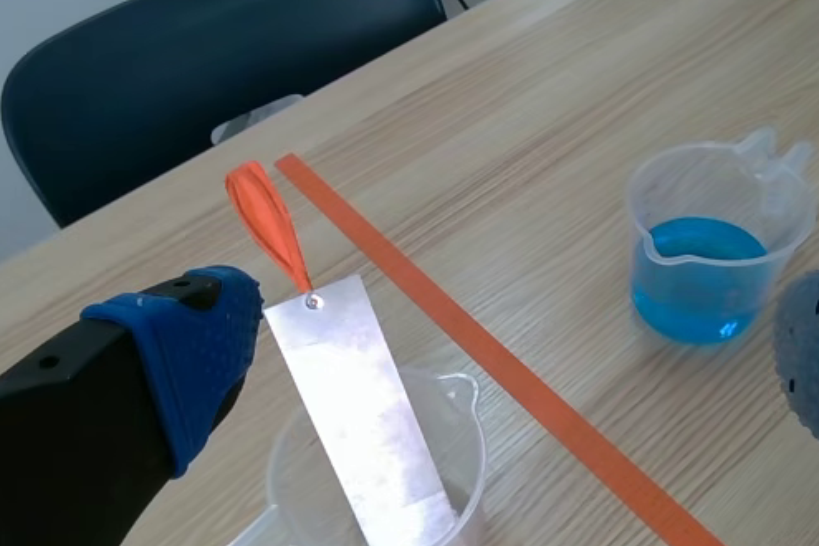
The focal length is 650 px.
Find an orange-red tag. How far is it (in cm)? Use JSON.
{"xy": [262, 215], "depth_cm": 26.3}
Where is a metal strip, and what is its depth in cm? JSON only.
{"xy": [359, 414], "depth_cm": 29.4}
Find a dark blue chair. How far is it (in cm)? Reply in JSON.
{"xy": [202, 53], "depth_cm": 63.2}
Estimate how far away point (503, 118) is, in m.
0.54
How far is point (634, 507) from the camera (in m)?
0.33
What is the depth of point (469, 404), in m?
0.28
